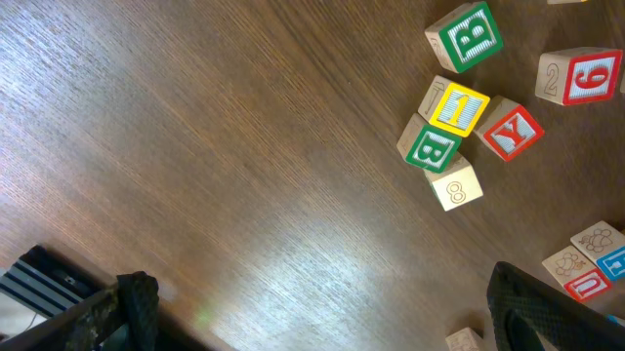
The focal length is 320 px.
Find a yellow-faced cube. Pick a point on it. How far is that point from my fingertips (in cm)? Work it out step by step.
Where the fingertips would meet: at (310, 288), depth ~ 9.5 cm
Yellow-faced cube: at (452, 106), depth ~ 20.8 cm
Ahead = object depth - fingertip depth = 20.8 - 9.5 = 11.3 cm
Right of the fingertips ~ 9.3 cm
Down from the fingertips ~ -7.9 cm
Total distance = sqrt(ahead**2 + right**2 + down**2) = sqrt(11.3**2 + 9.3**2 + (-7.9)**2) = 16.6 cm
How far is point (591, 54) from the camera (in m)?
0.192
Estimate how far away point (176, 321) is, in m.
0.360
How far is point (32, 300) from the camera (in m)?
0.322
